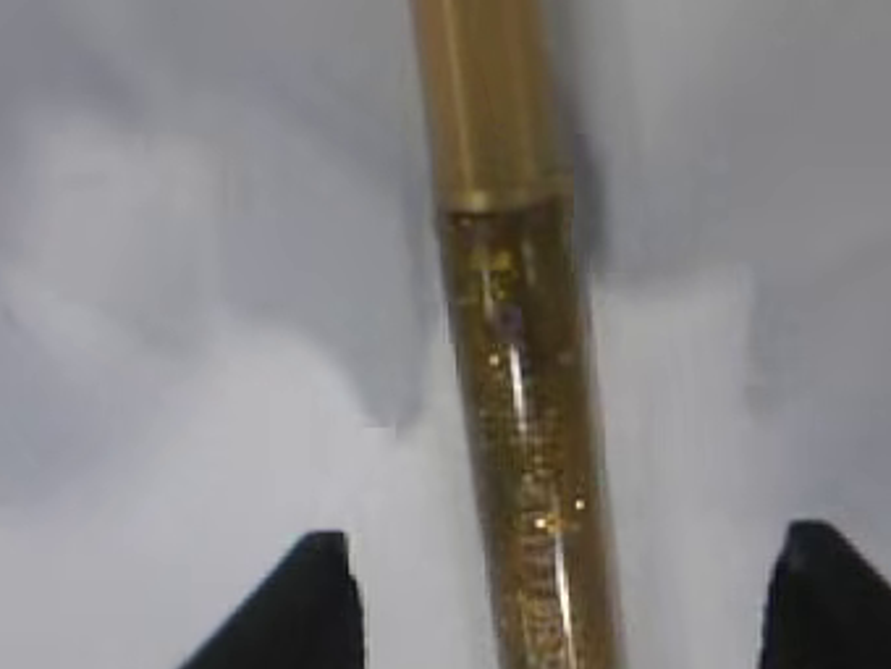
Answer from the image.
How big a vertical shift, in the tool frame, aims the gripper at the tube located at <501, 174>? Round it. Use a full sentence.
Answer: Aligning the fingers with the tube located at <501, 174>, as seen in the wrist camera, takes a vertical move of 3 cm up.
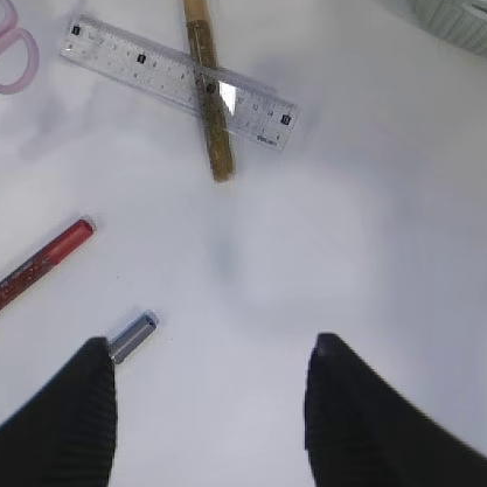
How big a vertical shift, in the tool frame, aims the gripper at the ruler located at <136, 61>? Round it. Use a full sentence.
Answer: Aligning the fingers with the ruler located at <136, 61>, as seen in the wrist camera, takes a vertical move of 2 cm up.
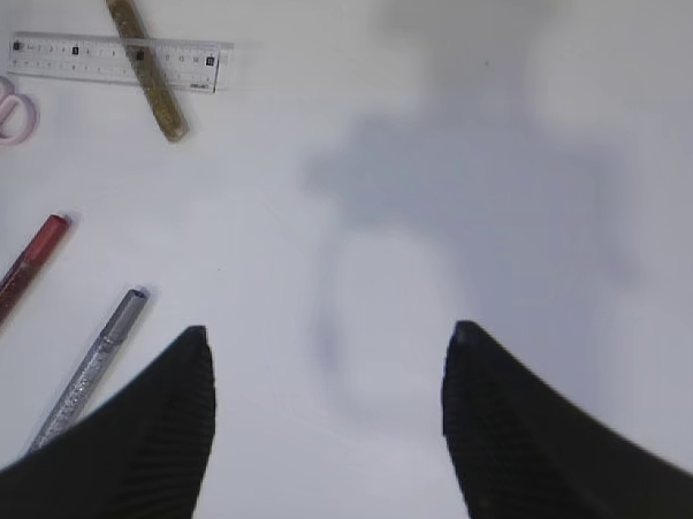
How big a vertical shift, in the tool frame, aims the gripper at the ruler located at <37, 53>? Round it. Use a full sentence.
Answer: Aligning the fingers with the ruler located at <37, 53>, as seen in the wrist camera, takes a vertical move of 2 cm up.
